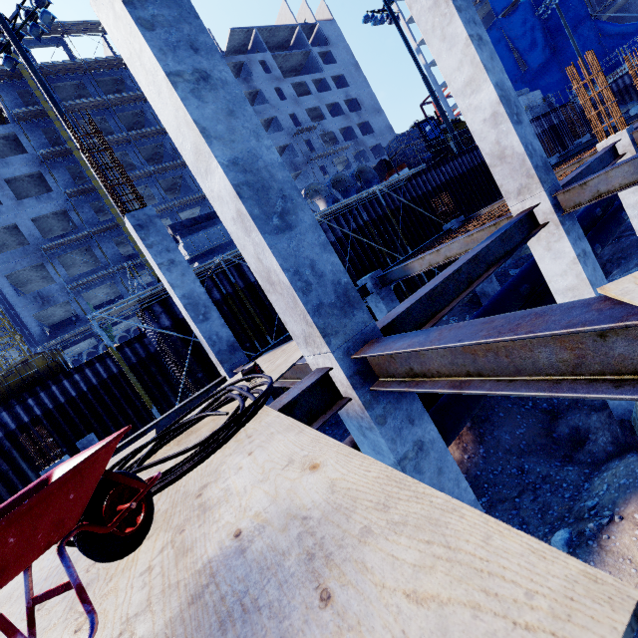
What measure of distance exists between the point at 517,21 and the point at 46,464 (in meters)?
64.7

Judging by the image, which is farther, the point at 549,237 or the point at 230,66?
the point at 230,66

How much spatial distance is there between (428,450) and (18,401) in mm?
19272

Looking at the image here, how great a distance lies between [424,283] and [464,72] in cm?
1245

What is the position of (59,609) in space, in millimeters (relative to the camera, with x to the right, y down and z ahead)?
(-1177, 1317, 1446)

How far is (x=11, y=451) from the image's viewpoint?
1445 centimetres

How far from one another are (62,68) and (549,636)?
47.6m

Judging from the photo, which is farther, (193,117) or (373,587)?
(193,117)

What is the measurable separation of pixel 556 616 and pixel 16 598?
2734 mm

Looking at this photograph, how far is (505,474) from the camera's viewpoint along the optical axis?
22.4 feet

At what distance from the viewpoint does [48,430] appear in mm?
15172

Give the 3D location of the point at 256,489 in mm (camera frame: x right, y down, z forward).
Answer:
(-286, 786, 1466)

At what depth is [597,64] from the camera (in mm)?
7785

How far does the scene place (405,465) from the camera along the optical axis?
3094mm

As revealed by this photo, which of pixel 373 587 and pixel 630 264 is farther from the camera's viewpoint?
pixel 630 264

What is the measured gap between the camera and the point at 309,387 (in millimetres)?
2908

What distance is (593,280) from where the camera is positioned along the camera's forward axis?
5578 mm

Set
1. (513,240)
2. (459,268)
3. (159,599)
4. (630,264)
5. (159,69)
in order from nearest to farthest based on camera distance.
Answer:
(159,599) → (159,69) → (459,268) → (513,240) → (630,264)

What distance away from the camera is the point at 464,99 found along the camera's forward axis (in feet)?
18.1

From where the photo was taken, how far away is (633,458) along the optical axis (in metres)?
5.48

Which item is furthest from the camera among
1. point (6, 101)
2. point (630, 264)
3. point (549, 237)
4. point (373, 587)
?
point (6, 101)

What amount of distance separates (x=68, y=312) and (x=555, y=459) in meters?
42.0

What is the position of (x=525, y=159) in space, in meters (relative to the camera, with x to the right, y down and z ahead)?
(3.44, -2.64, 5.30)
